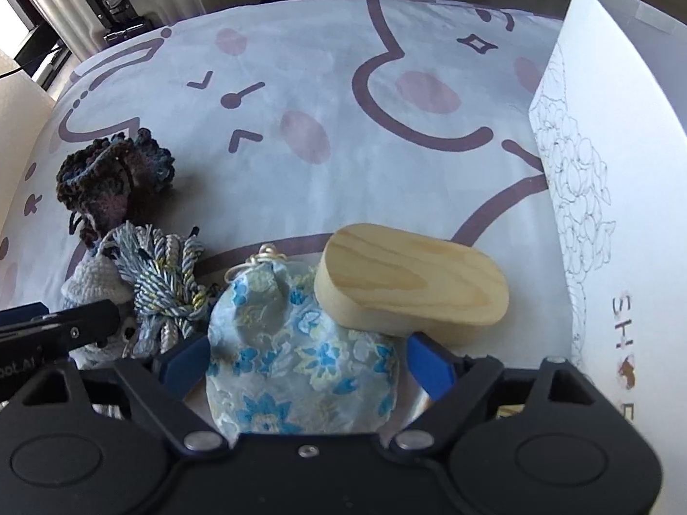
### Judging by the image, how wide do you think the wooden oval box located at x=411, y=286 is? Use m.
0.047 m

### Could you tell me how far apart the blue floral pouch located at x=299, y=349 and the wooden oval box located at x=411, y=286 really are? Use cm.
5.6 cm

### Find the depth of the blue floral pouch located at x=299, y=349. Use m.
0.155 m

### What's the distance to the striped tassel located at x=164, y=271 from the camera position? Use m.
0.171 m

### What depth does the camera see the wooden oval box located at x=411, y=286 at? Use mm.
147 mm

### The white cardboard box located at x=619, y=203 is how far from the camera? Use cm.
11.3 cm

